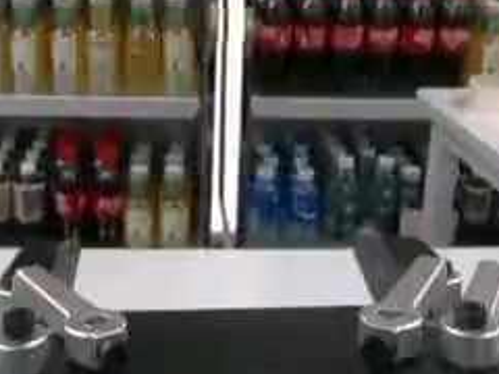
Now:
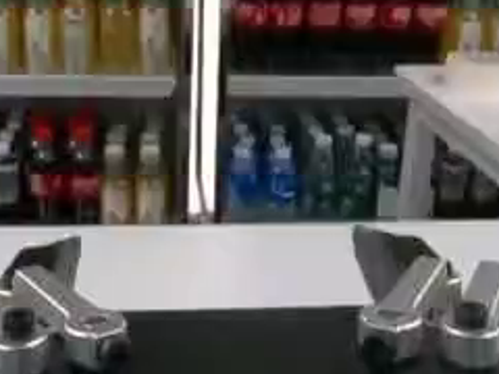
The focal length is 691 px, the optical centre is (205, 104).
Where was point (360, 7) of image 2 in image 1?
[383, 30]
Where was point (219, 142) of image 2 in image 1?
[242, 163]
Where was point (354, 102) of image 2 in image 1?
[377, 125]
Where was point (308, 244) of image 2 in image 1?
[327, 262]
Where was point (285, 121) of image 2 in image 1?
[309, 143]
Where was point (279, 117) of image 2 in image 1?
[302, 138]
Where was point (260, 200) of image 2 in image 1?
[283, 220]
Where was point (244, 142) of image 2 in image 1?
[267, 163]
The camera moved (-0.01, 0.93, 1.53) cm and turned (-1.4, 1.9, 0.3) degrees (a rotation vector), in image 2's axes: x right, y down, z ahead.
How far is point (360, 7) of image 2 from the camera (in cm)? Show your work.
Match in image 1: (383, 30)
Lens distortion: small
With the camera's turn undone = (383, 30) rotated by (1.4, -1.9, -0.3) degrees = (359, 13)
Shift in y = 13 - 7 = 6 px, too small to triangulate
Depth ≈ 132.2 cm
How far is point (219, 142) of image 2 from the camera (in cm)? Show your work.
Match in image 1: (242, 163)
Lens distortion: small
With the camera's turn undone = (242, 163) rotated by (1.4, -1.9, -0.3) degrees = (219, 146)
Shift in y = 146 - 142 = 4 px, too small to triangulate
Depth ≈ 123.3 cm
